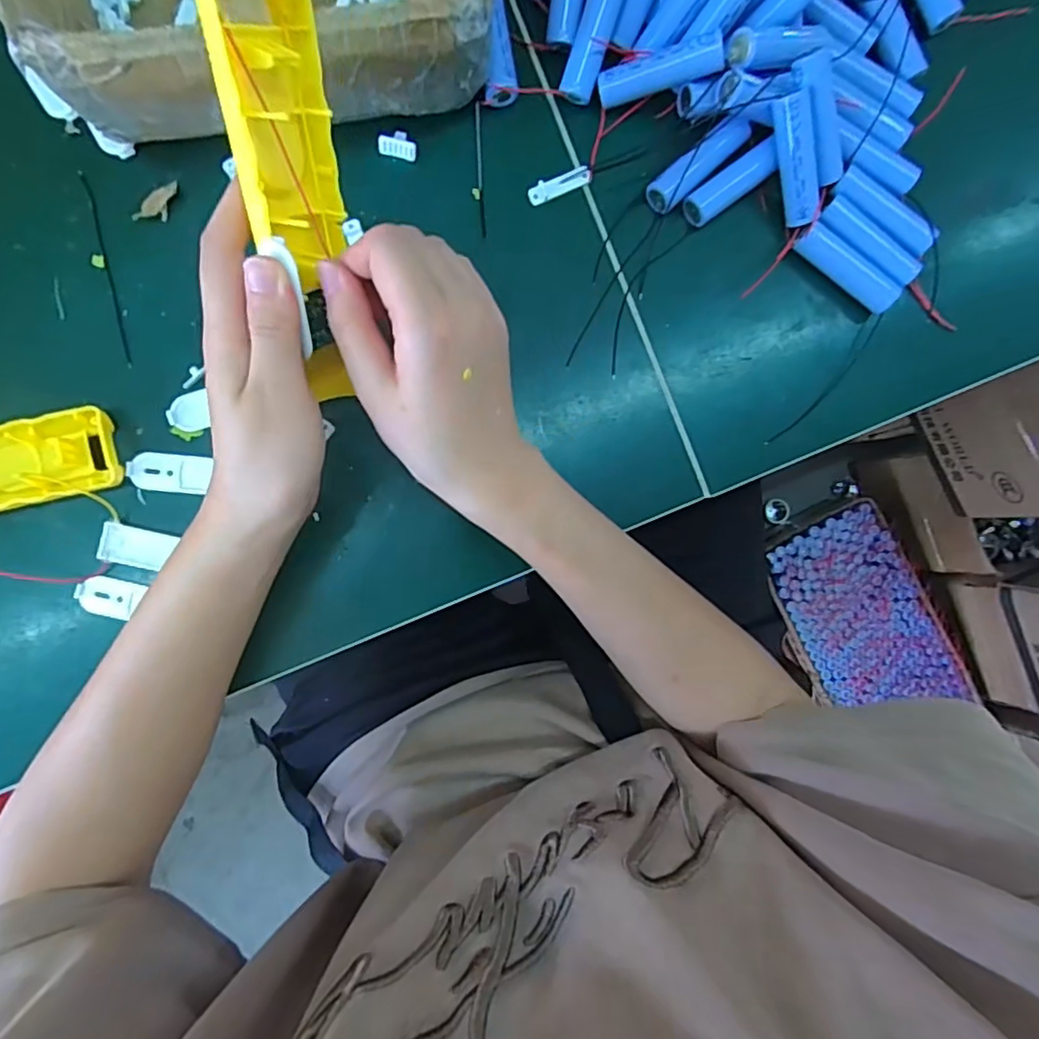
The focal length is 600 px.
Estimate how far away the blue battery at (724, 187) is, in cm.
34.0
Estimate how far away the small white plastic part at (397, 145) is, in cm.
33.0
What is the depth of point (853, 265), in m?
0.338
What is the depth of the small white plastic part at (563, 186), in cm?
33.9
